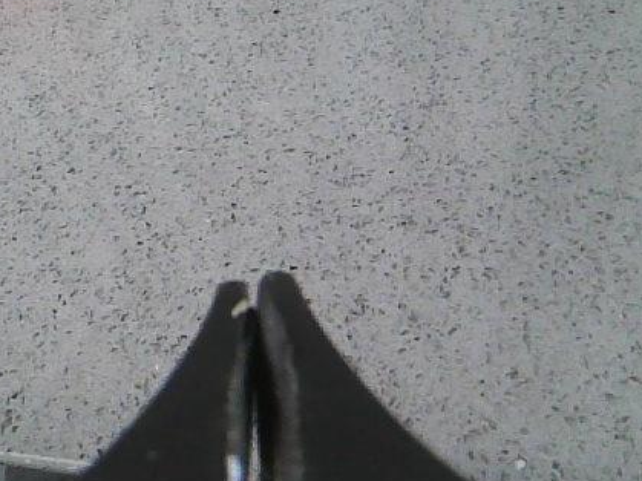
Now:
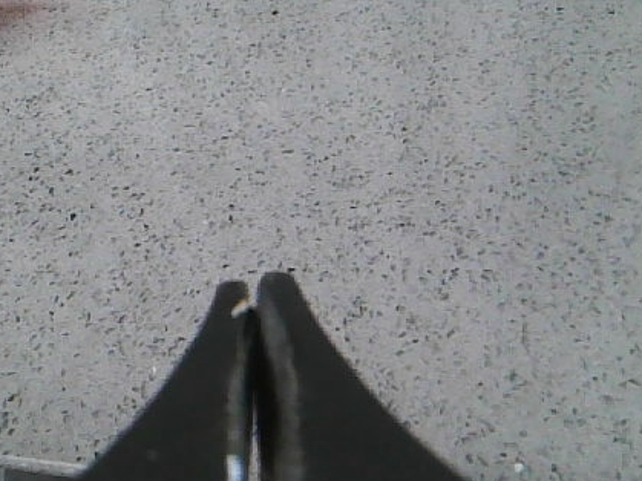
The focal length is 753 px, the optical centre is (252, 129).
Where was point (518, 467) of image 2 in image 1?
[520, 464]
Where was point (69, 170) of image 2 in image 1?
[72, 169]
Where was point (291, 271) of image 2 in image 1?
[293, 270]
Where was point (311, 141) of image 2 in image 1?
[313, 140]
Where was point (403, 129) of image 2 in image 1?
[405, 128]
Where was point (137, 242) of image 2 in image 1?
[139, 241]
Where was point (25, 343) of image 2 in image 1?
[28, 341]
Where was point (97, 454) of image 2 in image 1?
[100, 451]
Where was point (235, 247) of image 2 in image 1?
[237, 245]
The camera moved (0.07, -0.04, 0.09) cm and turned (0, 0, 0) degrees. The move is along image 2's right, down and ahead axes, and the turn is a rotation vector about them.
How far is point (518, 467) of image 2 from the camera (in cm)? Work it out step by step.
In image 1: (520, 464)
Lens distortion: small
Without the rotation = (520, 464) rotated by (0, 0, 0) degrees = (520, 464)
Shift in y = 464 − 467 = -3 px, too small to triangulate
Depth ≈ 21.2 cm
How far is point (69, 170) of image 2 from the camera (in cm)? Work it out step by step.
In image 1: (72, 169)
Lens distortion: small
Without the rotation = (72, 169) rotated by (0, 0, 0) degrees = (72, 169)
Shift in x = 72 − 69 = 3 px, too small to triangulate
Depth ≈ 31.6 cm
